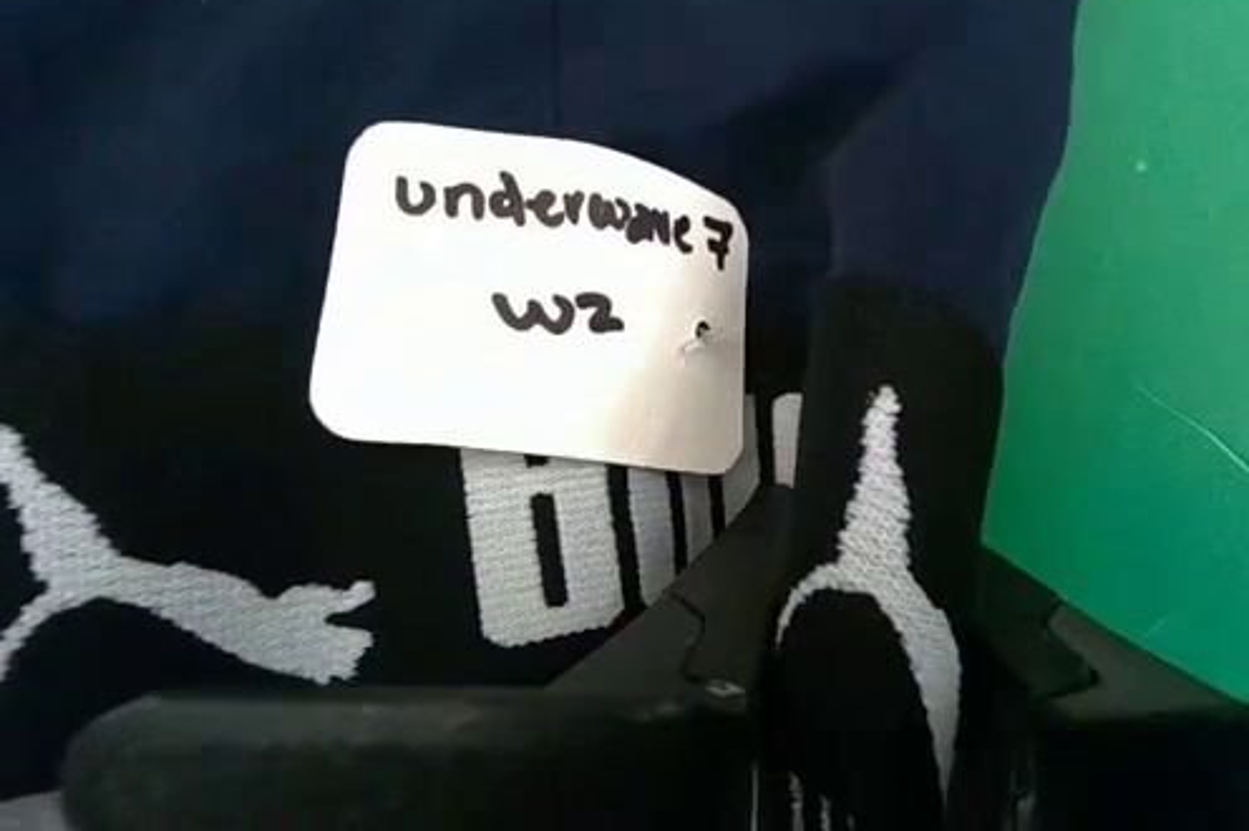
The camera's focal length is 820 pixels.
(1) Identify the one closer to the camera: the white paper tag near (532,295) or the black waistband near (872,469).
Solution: The closer one is the black waistband.
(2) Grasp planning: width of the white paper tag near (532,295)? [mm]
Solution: Best guess: 52 mm.
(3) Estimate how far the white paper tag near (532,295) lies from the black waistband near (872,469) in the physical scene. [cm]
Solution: Best guess: 5.4 cm.
